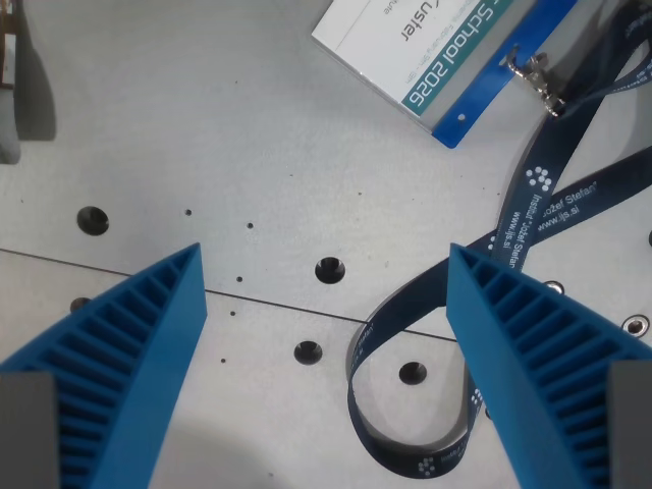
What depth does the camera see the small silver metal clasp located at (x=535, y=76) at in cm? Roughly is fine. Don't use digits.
thirty-two centimetres
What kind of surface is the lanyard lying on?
It is lying on a flat, pale grey surface with round holes in it.
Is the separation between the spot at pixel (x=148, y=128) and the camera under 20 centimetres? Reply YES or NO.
NO
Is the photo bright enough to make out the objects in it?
Yes, the scene is lit well enough to see the objects clearly.
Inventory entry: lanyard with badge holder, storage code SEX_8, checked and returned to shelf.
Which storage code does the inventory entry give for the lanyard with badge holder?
The storage code given is SEX_8.
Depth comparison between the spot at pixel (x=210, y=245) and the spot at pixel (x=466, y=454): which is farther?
the spot at pixel (x=466, y=454)
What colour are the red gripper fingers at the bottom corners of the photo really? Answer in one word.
Blue
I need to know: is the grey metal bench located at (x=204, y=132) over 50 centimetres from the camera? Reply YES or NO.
NO
